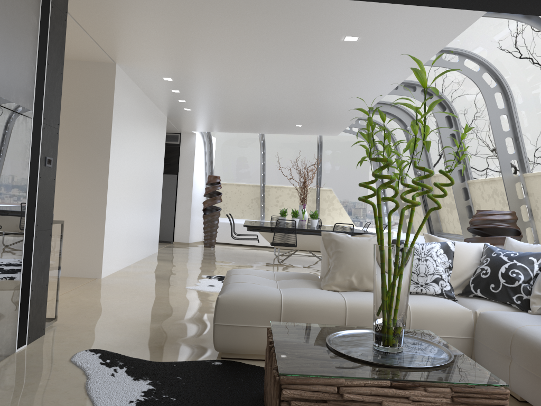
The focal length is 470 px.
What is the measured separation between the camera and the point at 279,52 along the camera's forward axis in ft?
17.8

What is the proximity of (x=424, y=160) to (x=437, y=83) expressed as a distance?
81.5 inches

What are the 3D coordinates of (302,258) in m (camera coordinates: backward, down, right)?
(-10.70, 1.26, 0.73)

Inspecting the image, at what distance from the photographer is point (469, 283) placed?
371 centimetres

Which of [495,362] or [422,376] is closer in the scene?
[422,376]

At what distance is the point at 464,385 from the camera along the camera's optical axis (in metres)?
1.95

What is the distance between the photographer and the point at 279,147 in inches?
499

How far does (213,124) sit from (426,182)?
4785 millimetres

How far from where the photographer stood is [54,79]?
11.5ft

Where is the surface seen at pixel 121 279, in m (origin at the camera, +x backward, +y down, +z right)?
(-6.33, 1.03, -2.02)

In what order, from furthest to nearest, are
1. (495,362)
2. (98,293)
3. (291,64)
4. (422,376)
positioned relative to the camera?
(291,64)
(98,293)
(495,362)
(422,376)

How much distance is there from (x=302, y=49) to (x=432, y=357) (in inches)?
155

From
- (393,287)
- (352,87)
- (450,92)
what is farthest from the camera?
(450,92)

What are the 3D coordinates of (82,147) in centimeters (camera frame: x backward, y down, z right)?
(-629, -75, -253)

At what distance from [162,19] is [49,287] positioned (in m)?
2.76

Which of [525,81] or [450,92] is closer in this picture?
[525,81]

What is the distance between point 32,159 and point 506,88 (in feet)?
18.0

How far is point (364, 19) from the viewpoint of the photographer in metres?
4.38

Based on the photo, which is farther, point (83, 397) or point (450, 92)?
point (450, 92)

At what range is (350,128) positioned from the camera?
11396 millimetres

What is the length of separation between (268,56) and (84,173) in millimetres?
2899

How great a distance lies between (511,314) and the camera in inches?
123

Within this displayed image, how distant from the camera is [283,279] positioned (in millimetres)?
4209
